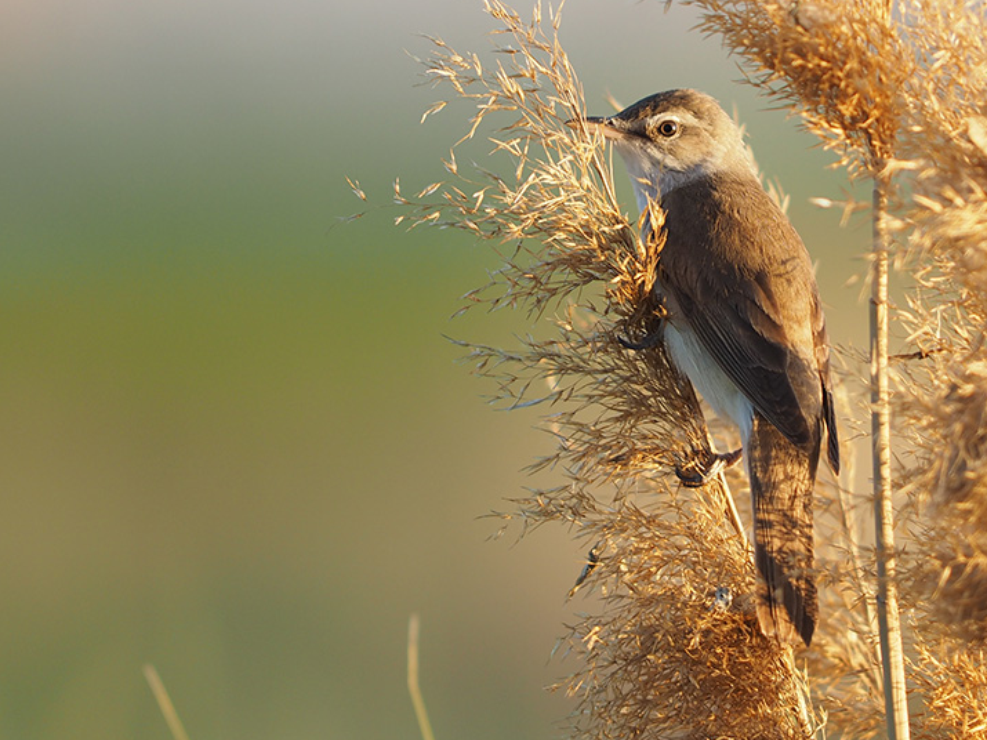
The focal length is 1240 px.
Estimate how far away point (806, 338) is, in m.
0.370
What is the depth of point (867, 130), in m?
0.259
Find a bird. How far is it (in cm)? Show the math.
Location: (739, 323)
Endpoints: (675, 90), (810, 641)
Apparent span = sqrt((810 - 675)^2 + (641 - 90)^2) = 567 px
Actual span: about 17.0 cm
Depth = focal length * actual span / apparent span = 1240 * 17.0 / 567 = 37.2 cm
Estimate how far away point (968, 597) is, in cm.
23.5
